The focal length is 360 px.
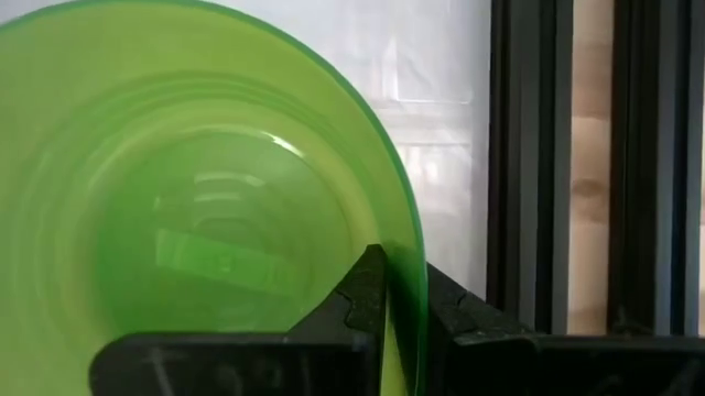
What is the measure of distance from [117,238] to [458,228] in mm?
139

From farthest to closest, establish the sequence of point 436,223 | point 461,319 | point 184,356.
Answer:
point 436,223 → point 461,319 → point 184,356

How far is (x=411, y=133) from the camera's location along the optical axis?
163 millimetres

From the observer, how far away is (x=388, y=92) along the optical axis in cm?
16.0

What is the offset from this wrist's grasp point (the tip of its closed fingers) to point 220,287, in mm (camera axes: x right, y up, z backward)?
(-60, -14, -21)

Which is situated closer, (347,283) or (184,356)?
(184,356)

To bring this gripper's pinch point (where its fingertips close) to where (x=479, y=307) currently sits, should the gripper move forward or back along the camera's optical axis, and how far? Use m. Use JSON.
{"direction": "back", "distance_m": 0.042}

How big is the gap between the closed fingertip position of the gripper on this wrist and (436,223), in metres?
0.062

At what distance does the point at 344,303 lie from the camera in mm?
69

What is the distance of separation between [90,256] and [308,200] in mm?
77

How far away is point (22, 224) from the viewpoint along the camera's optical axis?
0.368 feet

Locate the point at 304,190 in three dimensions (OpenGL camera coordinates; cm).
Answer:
(-1.9, 0.3, -13.4)

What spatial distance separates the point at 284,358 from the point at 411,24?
164 mm

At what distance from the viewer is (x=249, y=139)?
131 millimetres

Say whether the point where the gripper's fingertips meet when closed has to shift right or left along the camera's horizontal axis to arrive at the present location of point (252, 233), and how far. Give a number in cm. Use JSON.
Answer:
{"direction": "left", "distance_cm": 4.8}

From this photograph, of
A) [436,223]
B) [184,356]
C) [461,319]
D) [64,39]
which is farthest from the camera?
[436,223]

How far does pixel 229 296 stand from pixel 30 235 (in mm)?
65

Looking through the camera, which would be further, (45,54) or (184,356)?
(45,54)

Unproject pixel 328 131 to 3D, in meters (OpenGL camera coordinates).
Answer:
(-0.010, 0.025, -0.131)

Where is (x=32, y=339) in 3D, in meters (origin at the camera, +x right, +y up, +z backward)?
(-0.104, -0.045, -0.114)

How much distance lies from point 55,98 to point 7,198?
3.5cm

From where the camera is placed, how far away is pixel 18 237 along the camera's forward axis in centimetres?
11.2

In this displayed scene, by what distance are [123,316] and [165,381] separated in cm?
11.3

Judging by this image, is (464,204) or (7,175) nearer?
(7,175)

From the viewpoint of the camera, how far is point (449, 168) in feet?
0.547

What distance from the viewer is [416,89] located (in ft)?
0.537

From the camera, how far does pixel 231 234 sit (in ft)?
0.426
